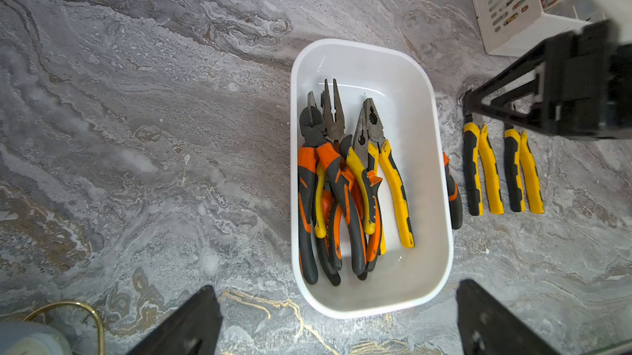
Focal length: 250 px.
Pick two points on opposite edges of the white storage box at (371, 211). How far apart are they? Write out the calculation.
True size ≈ 24.0 cm
Edge pixels: (369, 45), (373, 314)
Apparent size = √((373 - 369)² + (314 - 45)²) = 269 px
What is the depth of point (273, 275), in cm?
24.8
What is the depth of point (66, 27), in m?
0.235
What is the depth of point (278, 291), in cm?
24.7
